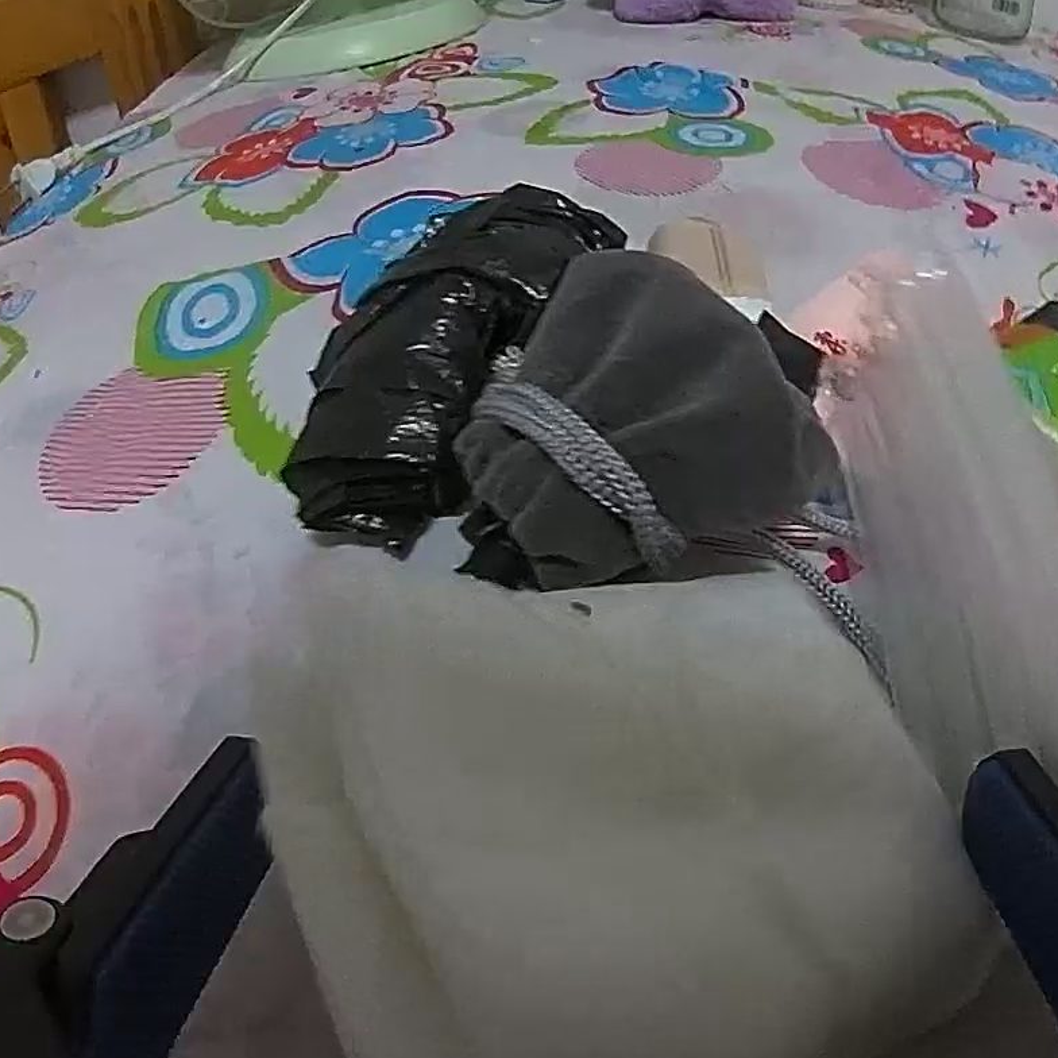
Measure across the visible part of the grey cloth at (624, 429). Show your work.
Actual size ≈ 5.0 cm
Opposite edges: (499, 518), (761, 333)
Size in the image = √((761 − 499)² + (518 − 333)²) = 321 px
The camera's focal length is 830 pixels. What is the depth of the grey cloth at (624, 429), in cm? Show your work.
Distance = focal length × actual size / size in the image = 830 × 5.0 / 321 = 12.9 cm
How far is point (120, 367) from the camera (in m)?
0.21
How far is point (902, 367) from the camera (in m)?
0.14
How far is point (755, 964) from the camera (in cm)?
8.2
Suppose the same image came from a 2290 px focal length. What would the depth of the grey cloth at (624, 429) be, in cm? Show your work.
Distance = focal length × actual size / size in the image = 2290 × 5.0 / 321 = 35.7 cm
